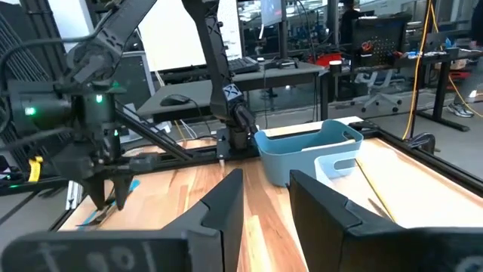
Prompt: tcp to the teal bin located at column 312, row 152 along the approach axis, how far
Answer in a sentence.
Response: The axial distance from the jaws to the teal bin located at column 312, row 152 is 316 mm.

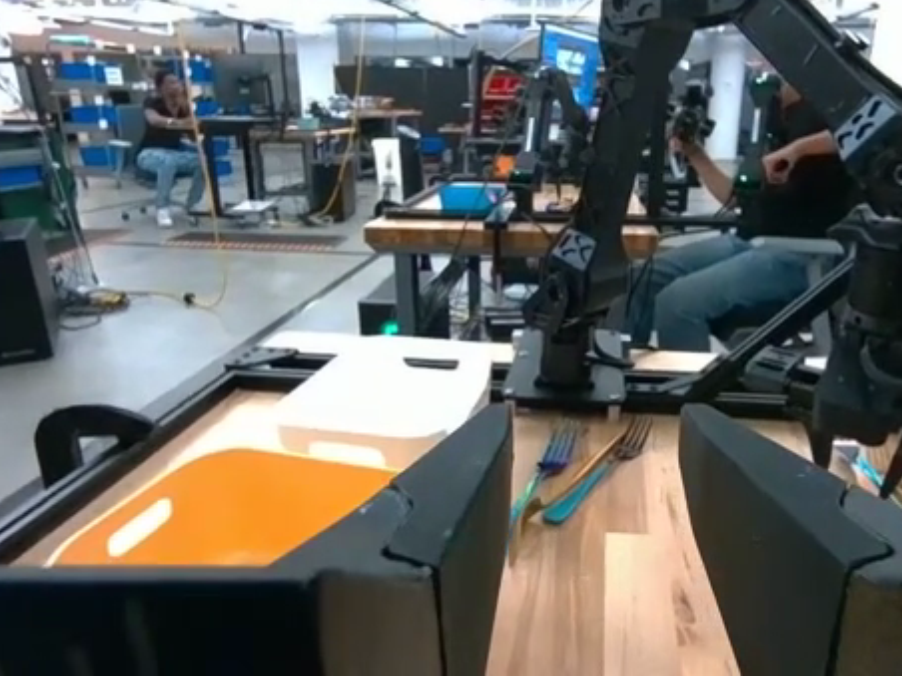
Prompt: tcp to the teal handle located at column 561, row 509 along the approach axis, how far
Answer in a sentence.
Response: The axial distance from the jaws to the teal handle located at column 561, row 509 is 335 mm.

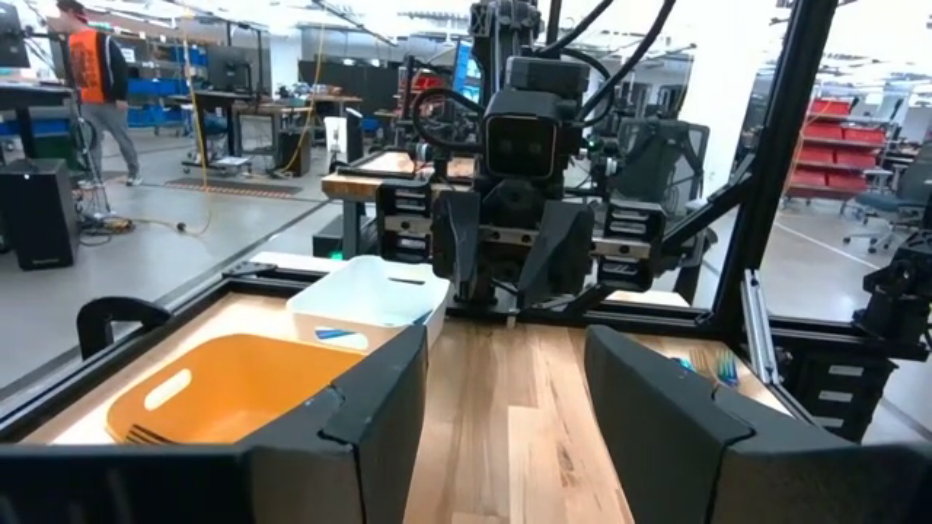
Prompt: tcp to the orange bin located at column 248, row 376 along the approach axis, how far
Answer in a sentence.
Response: The axial distance from the jaws to the orange bin located at column 248, row 376 is 276 mm.

